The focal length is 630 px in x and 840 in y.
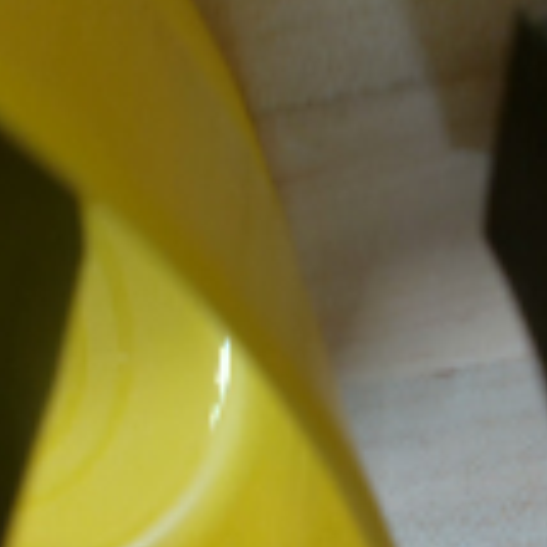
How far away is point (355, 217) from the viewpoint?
3.09 inches

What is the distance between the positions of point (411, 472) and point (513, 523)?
0.021 meters

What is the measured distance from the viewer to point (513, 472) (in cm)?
10.2

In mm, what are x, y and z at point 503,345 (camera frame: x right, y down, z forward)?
(32, 8, 89)

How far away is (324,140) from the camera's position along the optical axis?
7.4 centimetres

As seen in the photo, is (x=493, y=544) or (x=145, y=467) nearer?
(x=145, y=467)

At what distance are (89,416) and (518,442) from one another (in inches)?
2.53

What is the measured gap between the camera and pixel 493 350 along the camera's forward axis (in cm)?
9.0

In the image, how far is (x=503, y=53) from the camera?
0.070 metres

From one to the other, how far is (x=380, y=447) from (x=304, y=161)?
4.0cm

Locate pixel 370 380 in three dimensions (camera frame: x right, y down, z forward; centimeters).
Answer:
(1.4, 1.2, 9.1)

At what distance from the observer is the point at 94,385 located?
0.086 m

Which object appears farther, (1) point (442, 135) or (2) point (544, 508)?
(2) point (544, 508)

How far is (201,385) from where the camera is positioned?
8.7 centimetres

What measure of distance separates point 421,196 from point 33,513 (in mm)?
62

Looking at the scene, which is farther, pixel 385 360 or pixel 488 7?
pixel 385 360

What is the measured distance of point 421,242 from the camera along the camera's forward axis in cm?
8.1

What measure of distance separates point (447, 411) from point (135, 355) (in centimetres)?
4.6

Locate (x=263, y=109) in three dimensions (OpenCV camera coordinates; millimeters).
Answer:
(-1, -14, 71)

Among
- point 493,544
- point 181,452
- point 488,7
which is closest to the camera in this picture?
point 488,7

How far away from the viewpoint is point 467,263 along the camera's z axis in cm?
8.2

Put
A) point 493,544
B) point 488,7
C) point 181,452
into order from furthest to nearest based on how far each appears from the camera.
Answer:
point 493,544
point 181,452
point 488,7

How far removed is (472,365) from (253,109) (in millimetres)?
43
